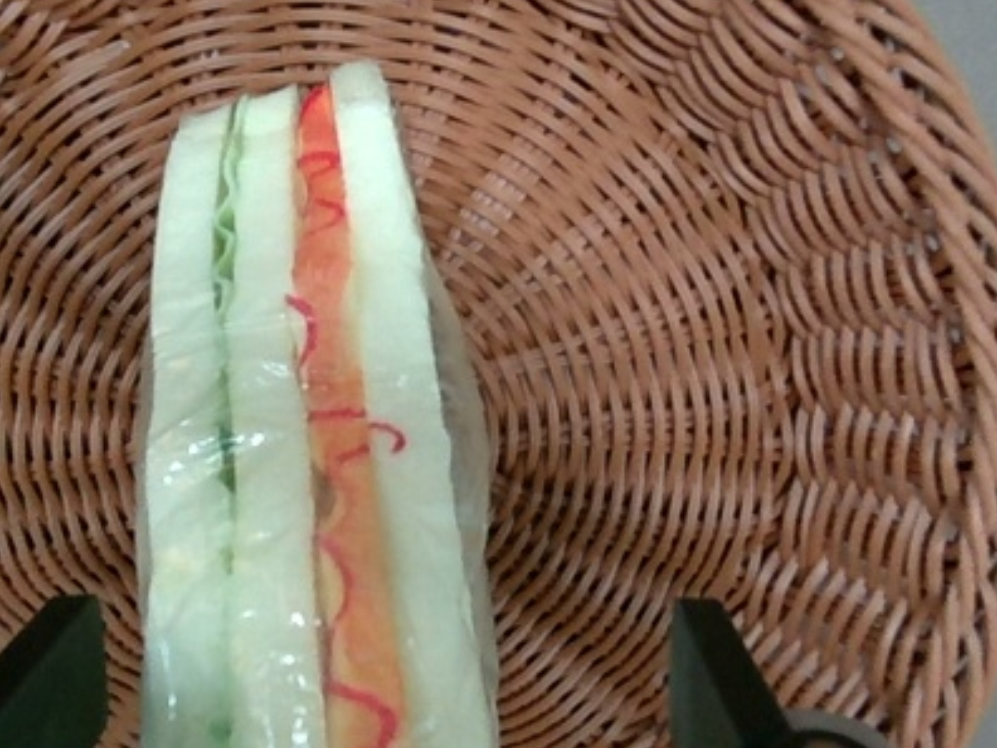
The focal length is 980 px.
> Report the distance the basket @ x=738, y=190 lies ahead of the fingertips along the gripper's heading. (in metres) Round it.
Approximately 0.08 metres.
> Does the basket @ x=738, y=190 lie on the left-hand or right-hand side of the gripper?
right
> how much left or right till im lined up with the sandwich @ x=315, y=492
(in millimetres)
Close to 11 millimetres to the left.
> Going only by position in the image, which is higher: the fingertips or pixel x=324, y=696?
The fingertips are higher in the image.
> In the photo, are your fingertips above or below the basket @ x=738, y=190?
In the photo, the fingertips are below the basket @ x=738, y=190.
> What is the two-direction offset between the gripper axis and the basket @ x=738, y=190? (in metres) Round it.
Go 0.08 metres to the right and 0.07 metres up.
